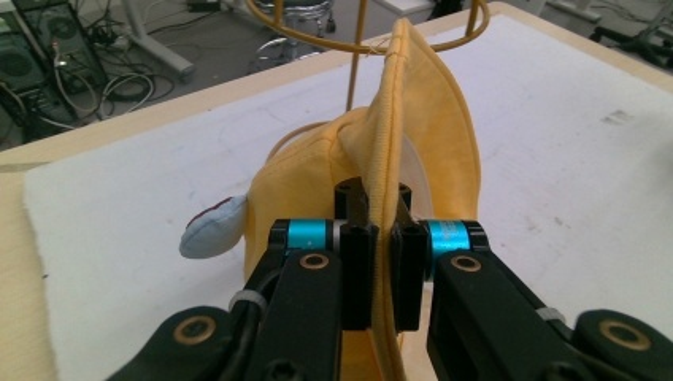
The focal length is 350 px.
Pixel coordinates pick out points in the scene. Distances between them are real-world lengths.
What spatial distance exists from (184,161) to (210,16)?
1877mm

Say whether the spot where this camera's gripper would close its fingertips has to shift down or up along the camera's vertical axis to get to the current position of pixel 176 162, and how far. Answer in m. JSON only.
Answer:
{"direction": "up", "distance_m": 0.036}

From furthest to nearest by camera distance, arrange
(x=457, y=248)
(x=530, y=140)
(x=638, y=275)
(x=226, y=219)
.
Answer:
(x=530, y=140)
(x=638, y=275)
(x=226, y=219)
(x=457, y=248)

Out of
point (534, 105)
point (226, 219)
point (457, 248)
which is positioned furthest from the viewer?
point (534, 105)

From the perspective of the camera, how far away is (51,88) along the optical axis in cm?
117.2

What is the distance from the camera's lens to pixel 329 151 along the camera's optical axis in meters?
0.156

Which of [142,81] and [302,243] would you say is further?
[142,81]

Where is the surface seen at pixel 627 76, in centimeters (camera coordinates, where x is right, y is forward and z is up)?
(46.3, 54.4, 18.1)

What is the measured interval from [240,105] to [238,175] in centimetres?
11.6

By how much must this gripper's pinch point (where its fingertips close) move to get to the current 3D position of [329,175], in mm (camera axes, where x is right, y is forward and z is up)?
(-13, 40, 14)

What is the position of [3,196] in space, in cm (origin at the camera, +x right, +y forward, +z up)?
(-31.4, 32.3, -0.5)

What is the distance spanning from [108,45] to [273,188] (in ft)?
6.131

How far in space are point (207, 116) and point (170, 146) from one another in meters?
0.060

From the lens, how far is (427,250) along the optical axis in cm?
8.3

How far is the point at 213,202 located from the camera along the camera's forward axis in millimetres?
328

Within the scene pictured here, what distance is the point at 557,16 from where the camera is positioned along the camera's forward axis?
2.310 m

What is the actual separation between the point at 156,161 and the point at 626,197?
0.505 metres

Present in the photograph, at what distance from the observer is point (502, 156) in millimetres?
400

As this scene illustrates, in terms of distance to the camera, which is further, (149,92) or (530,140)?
(149,92)

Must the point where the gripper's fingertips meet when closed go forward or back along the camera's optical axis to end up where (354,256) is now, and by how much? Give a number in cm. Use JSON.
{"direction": "back", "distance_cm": 3.2}

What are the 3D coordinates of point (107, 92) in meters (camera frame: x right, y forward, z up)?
(-0.922, 1.372, 0.392)

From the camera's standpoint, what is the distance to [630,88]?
0.522 metres

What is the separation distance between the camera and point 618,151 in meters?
0.422

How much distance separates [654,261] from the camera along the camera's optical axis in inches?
12.68

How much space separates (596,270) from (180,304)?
359mm

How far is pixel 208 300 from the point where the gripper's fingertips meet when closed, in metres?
0.204
